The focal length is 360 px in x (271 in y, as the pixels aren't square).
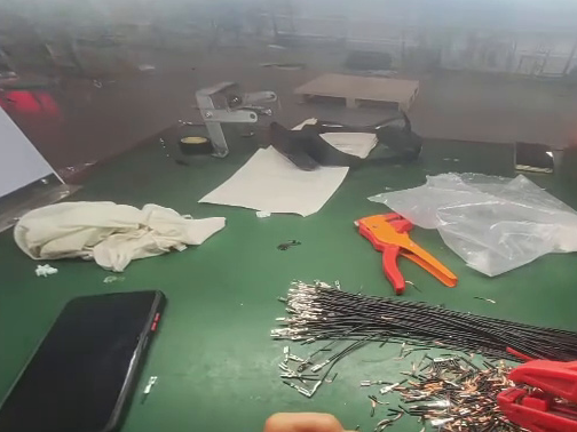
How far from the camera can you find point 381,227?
448 mm

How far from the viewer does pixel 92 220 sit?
0.462m

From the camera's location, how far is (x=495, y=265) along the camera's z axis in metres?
0.348

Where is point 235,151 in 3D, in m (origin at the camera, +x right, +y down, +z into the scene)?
(-0.089, -0.159, 0.800)

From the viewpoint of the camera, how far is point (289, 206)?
0.554 m

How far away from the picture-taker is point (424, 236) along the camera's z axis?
0.440 m

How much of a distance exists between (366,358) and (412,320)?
6.3 centimetres

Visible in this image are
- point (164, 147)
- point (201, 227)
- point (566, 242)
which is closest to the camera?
point (566, 242)

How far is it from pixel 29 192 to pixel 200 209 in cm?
24.6

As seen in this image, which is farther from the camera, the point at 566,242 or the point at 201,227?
the point at 201,227

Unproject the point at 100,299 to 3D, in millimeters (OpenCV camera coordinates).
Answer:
(-167, 107, 389)

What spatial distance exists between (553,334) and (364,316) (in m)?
0.176

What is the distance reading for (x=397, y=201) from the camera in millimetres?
484

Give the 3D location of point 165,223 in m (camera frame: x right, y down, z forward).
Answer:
(-0.133, 0.016, 0.481)

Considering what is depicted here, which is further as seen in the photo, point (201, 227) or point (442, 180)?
point (201, 227)

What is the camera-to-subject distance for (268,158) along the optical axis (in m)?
0.707

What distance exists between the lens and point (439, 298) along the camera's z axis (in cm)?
33.9

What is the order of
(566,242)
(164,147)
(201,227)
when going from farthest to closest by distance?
(164,147) → (201,227) → (566,242)

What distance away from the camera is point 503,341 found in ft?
0.844

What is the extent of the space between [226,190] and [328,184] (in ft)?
0.493

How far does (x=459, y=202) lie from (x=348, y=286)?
0.192 meters

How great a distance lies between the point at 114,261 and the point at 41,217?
0.089 meters
